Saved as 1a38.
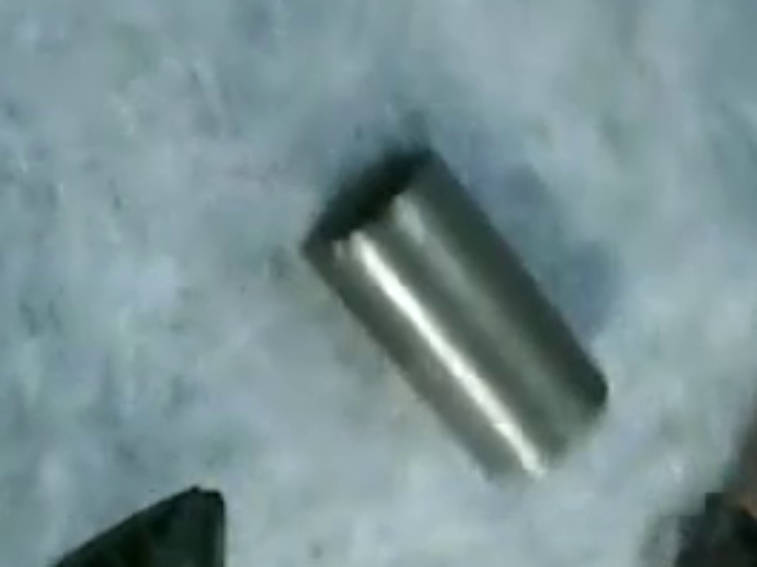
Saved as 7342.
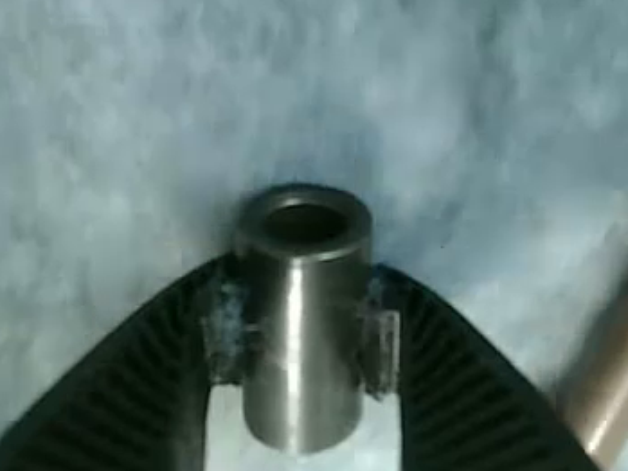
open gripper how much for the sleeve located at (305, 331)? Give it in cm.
1.7 centimeters
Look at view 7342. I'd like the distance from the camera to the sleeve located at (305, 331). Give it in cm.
11.2 centimeters
